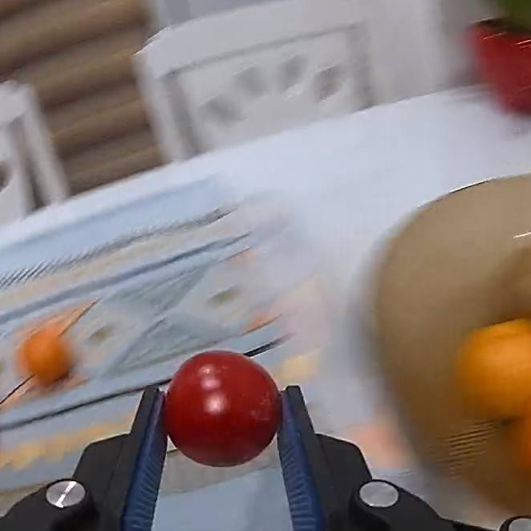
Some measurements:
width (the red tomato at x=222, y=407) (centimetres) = 2.8
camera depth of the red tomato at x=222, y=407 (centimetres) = 11.0
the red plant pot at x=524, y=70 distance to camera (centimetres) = 49.3
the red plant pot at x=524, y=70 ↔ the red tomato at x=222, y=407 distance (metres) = 0.613
